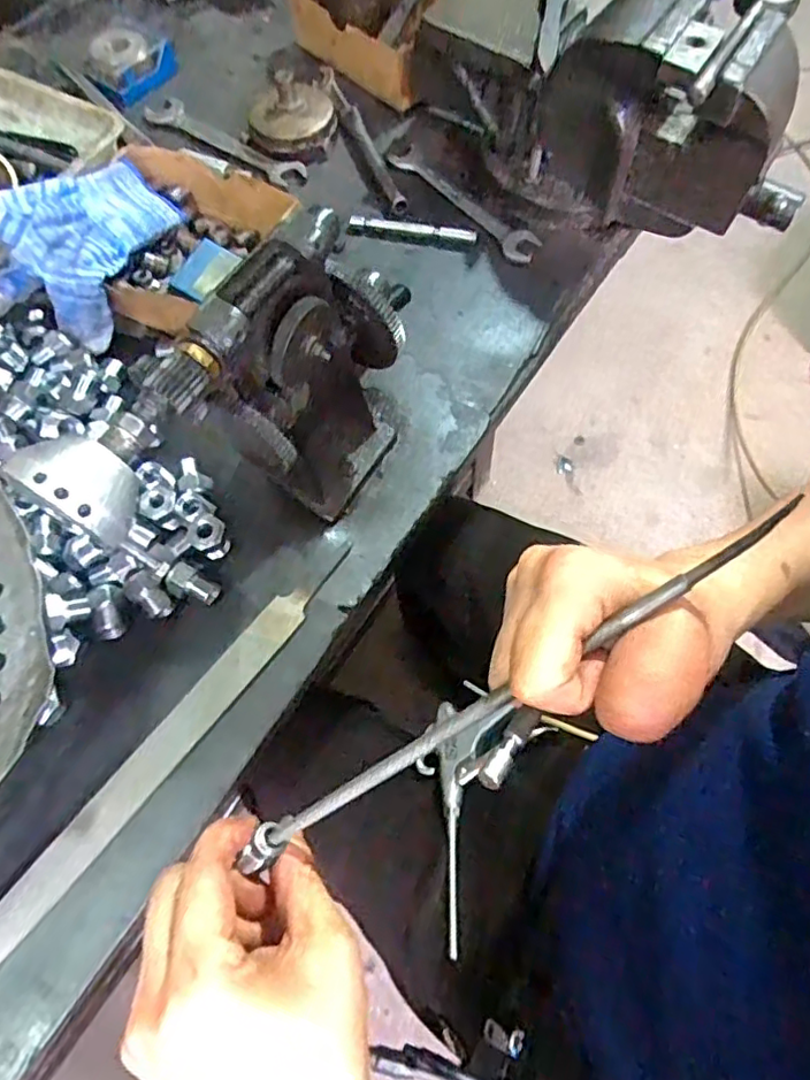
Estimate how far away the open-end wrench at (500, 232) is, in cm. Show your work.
Opposite edges: (393, 153), (530, 263)
Real span across the view: about 15.4 cm
Apparent span = sqrt((530 - 393)^2 + (263 - 153)^2) = 176 px
Focal length: about 670 px
Depth = focal length * real span / apparent span = 670 * 15.4 / 176 = 58.6 cm
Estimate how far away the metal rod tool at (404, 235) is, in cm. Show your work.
Opposite edges: (346, 224), (477, 242)
Real span across the view: about 11.1 cm
Apparent span = sqrt((477 - 346)^2 + (242 - 224)^2) = 132 px
Depth = focal length * real span / apparent span = 670 * 11.1 / 132 = 56.3 cm
